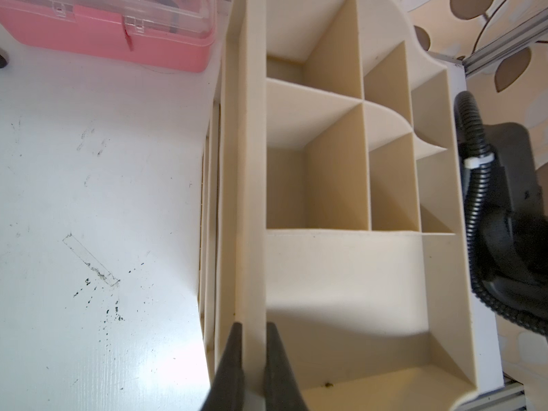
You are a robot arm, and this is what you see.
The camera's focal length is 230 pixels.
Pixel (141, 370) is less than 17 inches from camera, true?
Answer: Yes
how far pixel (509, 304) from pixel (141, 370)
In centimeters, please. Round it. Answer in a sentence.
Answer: In the real scene, pixel (509, 304) and pixel (141, 370) are separated by 39 centimeters, point to point.
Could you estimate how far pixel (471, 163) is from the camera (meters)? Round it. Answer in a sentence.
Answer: Pixel (471, 163) appears at a camera distance of 0.18 meters.
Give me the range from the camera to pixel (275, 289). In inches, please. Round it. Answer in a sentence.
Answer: Seen from the camera, pixel (275, 289) lies at a depth of 6 inches.
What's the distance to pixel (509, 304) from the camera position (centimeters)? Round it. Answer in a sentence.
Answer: The camera is separated from pixel (509, 304) by 18 centimeters.
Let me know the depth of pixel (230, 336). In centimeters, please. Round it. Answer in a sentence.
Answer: Relative to the camera, pixel (230, 336) sits at a depth of 8 centimeters.
